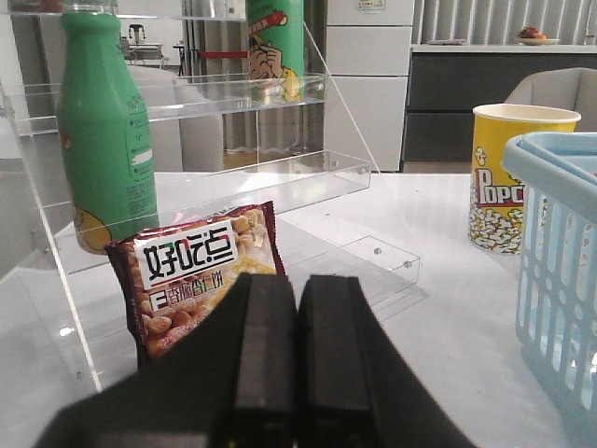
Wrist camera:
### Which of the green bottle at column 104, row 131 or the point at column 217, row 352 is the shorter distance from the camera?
point at column 217, row 352

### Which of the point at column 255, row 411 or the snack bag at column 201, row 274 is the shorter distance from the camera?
point at column 255, row 411

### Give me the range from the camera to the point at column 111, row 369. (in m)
0.391

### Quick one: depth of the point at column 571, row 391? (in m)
0.329

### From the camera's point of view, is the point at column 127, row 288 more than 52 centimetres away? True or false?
false

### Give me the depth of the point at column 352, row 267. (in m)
0.563

